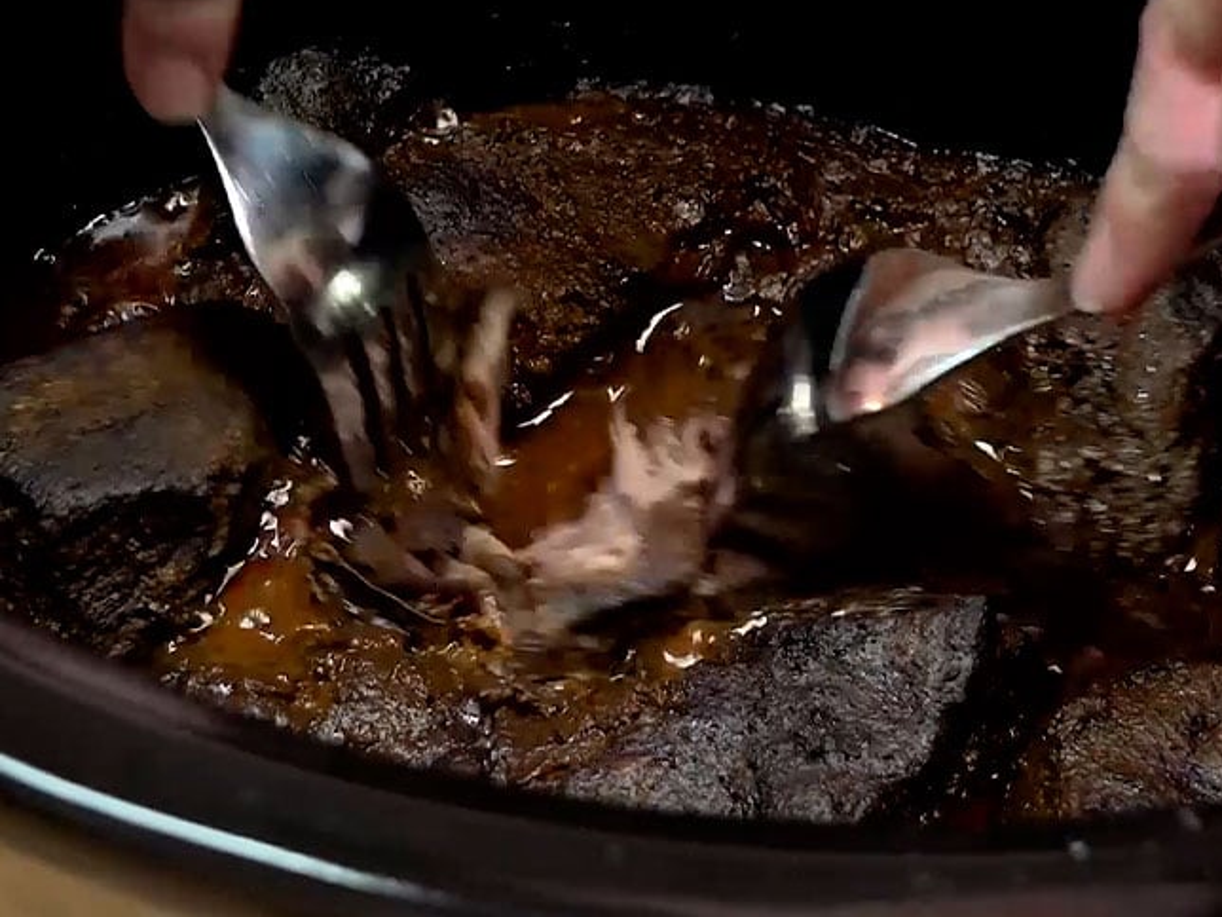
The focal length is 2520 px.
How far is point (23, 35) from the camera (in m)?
0.447
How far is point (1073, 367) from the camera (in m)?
0.467
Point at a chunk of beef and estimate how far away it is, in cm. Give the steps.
Location: (782, 722)
Edge pixels: (501, 775), (987, 650)
Apparent size = sqrt((987 - 501)^2 + (775 - 650)^2) = 502 px
Actual size: about 8.0 cm
Depth = focal length * actual size / apparent size = 2520 * 8.0 / 502 = 40.2 cm
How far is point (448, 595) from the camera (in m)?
0.436
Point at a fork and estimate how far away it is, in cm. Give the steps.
Location: (336, 274)
Edge pixels: (226, 88), (412, 452)
Apparent size = sqrt((412 - 226)^2 + (452 - 88)^2) = 409 px
Actual size: about 7.4 cm
Depth = focal length * actual size / apparent size = 2520 * 7.4 / 409 = 45.6 cm
